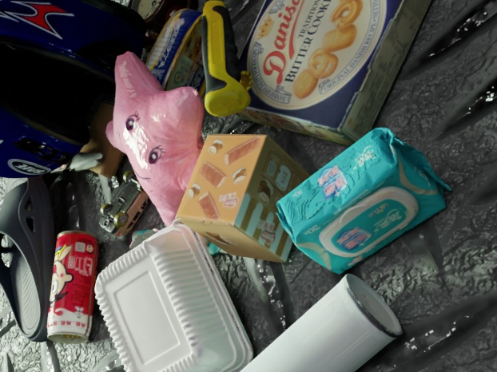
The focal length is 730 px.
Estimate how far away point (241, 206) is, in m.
0.682
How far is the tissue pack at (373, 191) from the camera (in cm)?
63.3
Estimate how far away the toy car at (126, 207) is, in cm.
90.1
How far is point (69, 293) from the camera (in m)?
0.882
